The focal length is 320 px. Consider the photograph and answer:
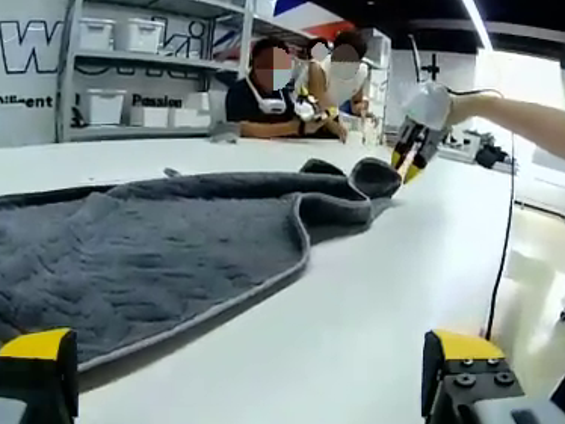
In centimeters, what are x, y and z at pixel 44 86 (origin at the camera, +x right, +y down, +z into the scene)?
(-215.3, -110.8, 214.2)

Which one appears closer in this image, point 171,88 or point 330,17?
point 171,88

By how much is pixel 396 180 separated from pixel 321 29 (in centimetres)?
517.0

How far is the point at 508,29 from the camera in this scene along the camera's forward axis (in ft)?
12.332

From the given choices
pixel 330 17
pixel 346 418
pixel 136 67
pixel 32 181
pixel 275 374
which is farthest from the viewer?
pixel 330 17

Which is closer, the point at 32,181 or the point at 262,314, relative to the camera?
the point at 262,314

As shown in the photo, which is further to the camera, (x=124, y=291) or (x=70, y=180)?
(x=70, y=180)

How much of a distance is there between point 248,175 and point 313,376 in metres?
0.370

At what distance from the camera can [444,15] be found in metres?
4.402

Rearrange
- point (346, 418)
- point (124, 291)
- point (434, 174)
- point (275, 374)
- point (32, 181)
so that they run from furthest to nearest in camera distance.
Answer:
point (434, 174) > point (32, 181) > point (124, 291) > point (275, 374) > point (346, 418)

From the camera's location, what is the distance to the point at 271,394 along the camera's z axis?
0.157m

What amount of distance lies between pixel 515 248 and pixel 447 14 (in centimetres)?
584.1

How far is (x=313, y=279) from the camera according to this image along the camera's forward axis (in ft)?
0.955

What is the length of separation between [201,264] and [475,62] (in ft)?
21.697

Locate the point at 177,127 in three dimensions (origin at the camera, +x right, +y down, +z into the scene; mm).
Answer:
(-929, -744, 2659)

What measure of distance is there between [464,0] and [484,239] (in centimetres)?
432.1

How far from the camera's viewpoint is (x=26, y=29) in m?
1.798

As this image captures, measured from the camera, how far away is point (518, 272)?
0.318 metres

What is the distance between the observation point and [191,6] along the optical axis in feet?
8.666

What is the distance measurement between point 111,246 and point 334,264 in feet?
0.724

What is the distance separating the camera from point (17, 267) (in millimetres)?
169

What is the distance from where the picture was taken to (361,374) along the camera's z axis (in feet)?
0.576

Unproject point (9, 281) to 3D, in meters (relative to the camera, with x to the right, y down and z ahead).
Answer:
(-0.180, 0.050, 0.151)
